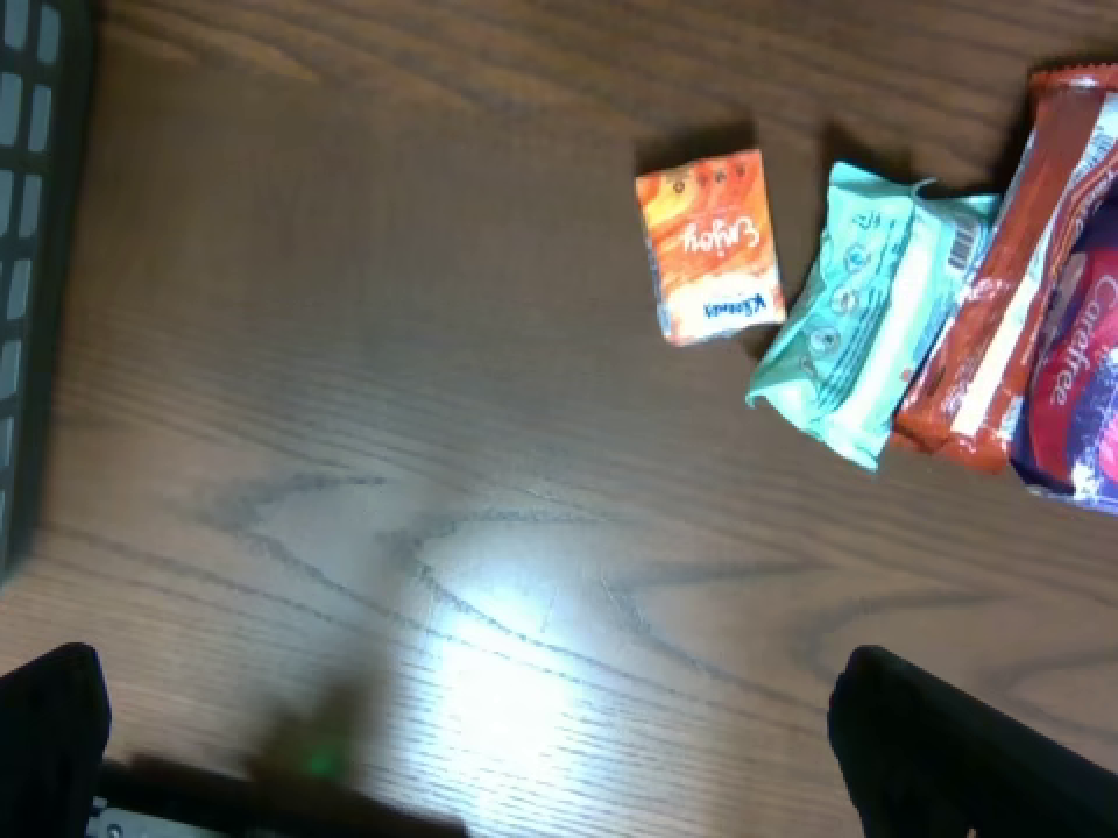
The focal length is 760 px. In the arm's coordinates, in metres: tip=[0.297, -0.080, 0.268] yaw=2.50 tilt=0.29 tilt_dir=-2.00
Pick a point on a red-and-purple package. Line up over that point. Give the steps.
Red-and-purple package: at (1109, 445)
Spot straight below the gripper: (501, 390)
Offset right in the image ≈ 0.244 m
Offset up in the image ≈ -0.009 m
Image right, in the arm's axes = (cos(yaw), sin(yaw)) = (cos(2.50), sin(2.50)) = (-0.801, 0.598)
Image up, in the arm's axes = (-sin(yaw), cos(yaw)) = (-0.598, -0.801)
Move = offset right × image right + offset up × image up = 0.244 × (-0.801, 0.598) + (-0.009) × (-0.598, -0.801) = (-0.190, 0.153) m
Target = tip + move = (0.297, -0.080) + (-0.190, 0.153) = (0.107, 0.073) m
Length of the move = √((-0.190)² + 0.153²) = 0.244 m
Lined up before moving (within 0.02 m)? 0.244 ≥ 0.02, so no
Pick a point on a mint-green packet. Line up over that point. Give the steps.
Mint-green packet: at (904, 243)
Spot straight below the gripper: (501, 390)
Offset right in the image ≈ 0.162 m
Offset up in the image ≈ 0.070 m
Image right, in the arm's axes = (cos(yaw), sin(yaw)) = (cos(2.50), sin(2.50)) = (-0.801, 0.598)
Image up, in the arm's axes = (-sin(yaw), cos(yaw)) = (-0.598, -0.801)
Move = offset right × image right + offset up × image up = 0.162 × (-0.801, 0.598) + 0.070 × (-0.598, -0.801) = (-0.172, 0.041) m
Target = tip + move = (0.297, -0.080) + (-0.172, 0.041) = (0.125, -0.039) m
Length of the move = √((-0.172)² + 0.041²) = 0.177 m
Lined up before moving (within 0.02 m)? 0.177 ≥ 0.02, so no
